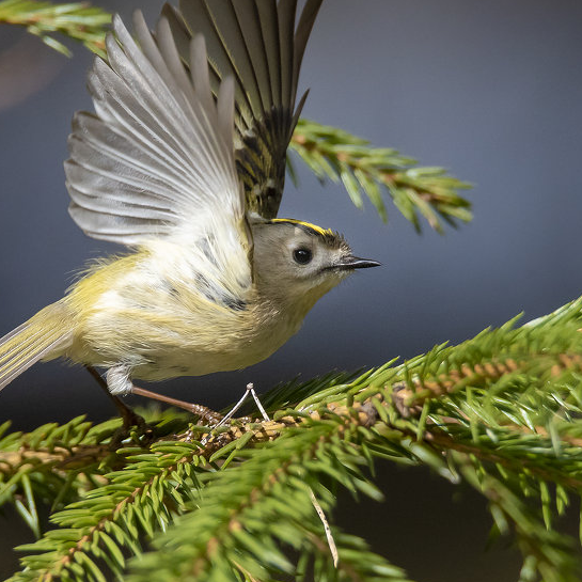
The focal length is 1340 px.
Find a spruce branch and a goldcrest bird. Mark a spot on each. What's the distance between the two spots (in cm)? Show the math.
Spruce branch: at (381, 175), depth ≈ 25.5 cm
Goldcrest bird: at (186, 192), depth ≈ 23.7 cm
Offset in the image plane ≈ 3.7 cm
Depth offset = 25.5 − 23.7 = 1.8 cm
Straight-line distance = √(offset in the image plane² + depth offset²) = √(3.7² + 1.8²) = 4.1 cm
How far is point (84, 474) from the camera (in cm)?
21.3
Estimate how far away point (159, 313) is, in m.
0.243
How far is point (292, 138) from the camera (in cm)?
25.6
